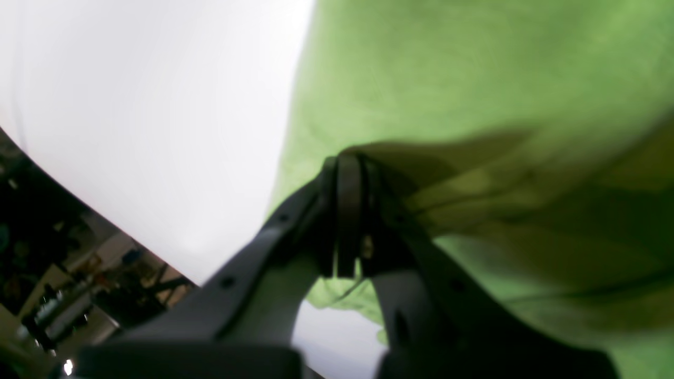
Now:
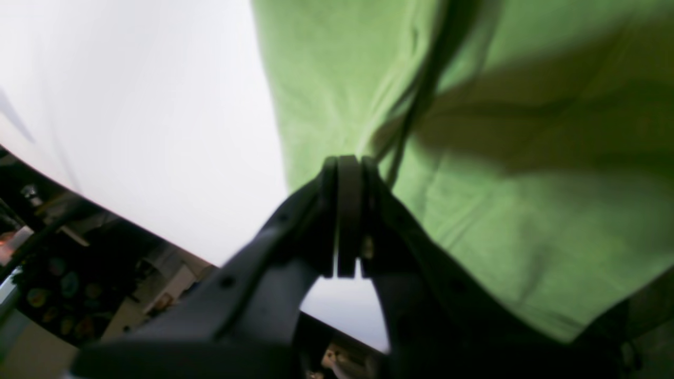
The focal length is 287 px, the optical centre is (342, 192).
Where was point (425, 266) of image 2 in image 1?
on the gripper
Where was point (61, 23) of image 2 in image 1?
out of view
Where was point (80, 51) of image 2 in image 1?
[58, 26]
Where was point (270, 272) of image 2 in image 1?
on the gripper
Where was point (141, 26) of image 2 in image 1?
[165, 36]
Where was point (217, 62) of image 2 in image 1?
[265, 113]
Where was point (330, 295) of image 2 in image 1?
[302, 333]
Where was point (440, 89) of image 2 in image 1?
moved
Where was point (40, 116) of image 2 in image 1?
out of view
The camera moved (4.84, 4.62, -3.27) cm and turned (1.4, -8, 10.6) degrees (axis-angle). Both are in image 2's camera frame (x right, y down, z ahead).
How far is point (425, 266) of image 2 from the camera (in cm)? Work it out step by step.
Match in image 1: it moves with the camera, so can't triangulate
Depth by eye ≈ 6.7 cm
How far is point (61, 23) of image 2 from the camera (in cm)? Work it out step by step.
Match in image 1: out of view, so can't triangulate
Depth by eye ≈ 19.5 cm
